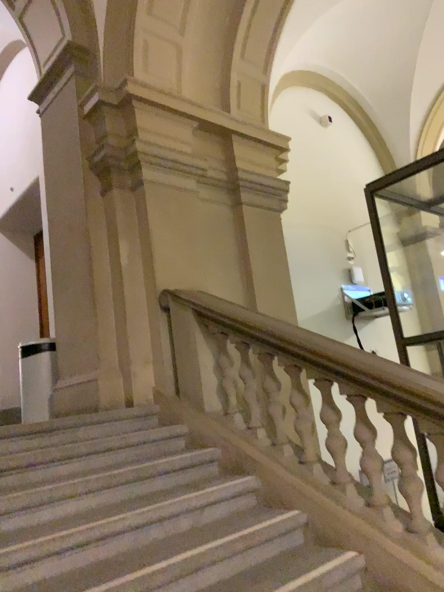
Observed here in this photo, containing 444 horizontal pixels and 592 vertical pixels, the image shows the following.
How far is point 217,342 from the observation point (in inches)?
135

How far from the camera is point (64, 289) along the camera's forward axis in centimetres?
414

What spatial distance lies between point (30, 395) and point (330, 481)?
9.24ft

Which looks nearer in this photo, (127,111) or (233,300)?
(127,111)

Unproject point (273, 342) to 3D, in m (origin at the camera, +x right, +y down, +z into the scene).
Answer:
(0.30, 0.30, 2.83)

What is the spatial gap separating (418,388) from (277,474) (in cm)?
92

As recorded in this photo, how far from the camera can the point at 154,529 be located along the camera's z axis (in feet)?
7.58

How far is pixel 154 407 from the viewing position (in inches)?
142

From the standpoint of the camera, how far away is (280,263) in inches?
185

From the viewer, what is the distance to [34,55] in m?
4.68

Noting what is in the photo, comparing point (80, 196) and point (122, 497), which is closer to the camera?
point (122, 497)

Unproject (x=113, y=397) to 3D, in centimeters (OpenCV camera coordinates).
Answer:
(-79, 79, 362)

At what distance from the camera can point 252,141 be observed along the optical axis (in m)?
4.77

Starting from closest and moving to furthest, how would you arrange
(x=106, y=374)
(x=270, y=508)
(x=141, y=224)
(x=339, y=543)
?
(x=339, y=543) → (x=270, y=508) → (x=106, y=374) → (x=141, y=224)

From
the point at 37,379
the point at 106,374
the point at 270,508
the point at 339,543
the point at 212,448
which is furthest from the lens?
the point at 37,379

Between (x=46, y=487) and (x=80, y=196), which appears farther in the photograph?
(x=80, y=196)

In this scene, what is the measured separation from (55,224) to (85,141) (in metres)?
0.77

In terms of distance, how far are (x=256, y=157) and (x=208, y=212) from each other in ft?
2.82

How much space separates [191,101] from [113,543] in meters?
3.57

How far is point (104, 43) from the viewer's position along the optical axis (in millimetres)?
4148

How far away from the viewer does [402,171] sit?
456 centimetres

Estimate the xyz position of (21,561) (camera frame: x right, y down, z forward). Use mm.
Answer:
(-787, 1071, 1936)

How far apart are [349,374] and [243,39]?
3804 mm
